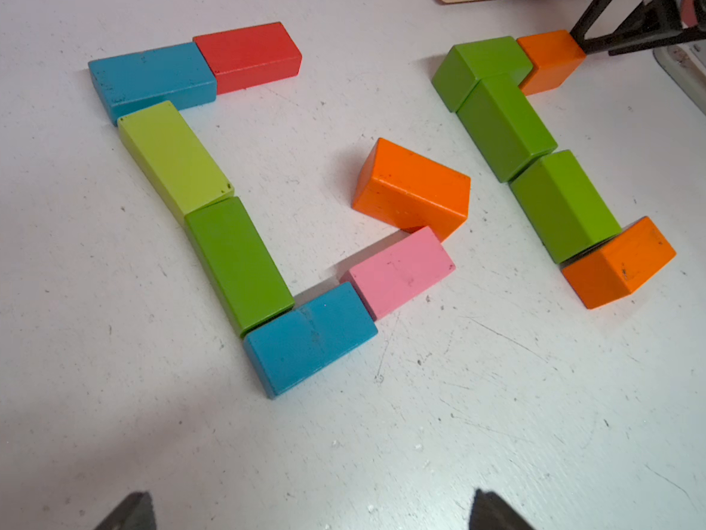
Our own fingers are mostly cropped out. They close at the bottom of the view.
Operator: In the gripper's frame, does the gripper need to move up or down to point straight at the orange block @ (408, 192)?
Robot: Up.
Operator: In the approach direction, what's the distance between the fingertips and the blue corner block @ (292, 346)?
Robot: About 9.0 cm.
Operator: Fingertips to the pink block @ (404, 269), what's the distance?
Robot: About 14.3 cm.
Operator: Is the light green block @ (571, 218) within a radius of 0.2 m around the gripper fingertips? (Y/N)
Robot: N.
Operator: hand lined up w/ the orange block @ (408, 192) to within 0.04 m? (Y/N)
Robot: N.
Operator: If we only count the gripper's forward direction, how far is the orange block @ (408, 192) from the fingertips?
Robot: About 15.3 cm.
